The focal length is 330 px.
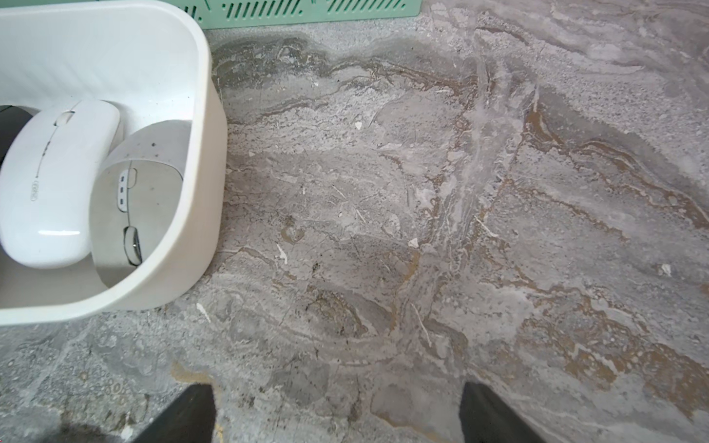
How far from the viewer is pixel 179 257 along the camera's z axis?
5.71 inches

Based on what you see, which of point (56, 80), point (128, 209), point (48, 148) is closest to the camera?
point (128, 209)

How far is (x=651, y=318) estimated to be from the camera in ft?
0.625

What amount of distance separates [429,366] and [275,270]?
0.101 meters

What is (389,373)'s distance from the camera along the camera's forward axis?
18.0cm

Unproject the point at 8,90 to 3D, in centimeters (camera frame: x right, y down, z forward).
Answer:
(-24.8, -8.7, 22.0)

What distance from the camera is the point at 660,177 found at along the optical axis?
0.218m

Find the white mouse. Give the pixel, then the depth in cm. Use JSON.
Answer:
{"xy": [52, 178], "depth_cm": 18.3}

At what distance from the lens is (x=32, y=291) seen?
0.193 metres

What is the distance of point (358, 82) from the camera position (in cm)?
24.2

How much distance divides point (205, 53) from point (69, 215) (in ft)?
0.393

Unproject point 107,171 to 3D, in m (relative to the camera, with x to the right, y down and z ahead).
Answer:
(-0.141, -0.027, 0.180)

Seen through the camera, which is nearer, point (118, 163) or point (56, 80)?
point (118, 163)

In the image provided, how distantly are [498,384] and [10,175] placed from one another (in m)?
0.298

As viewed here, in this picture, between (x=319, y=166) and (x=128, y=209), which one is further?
(x=319, y=166)

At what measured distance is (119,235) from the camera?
170 millimetres

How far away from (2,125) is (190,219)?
0.185 metres

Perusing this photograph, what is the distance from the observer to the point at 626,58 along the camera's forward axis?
24.8 cm
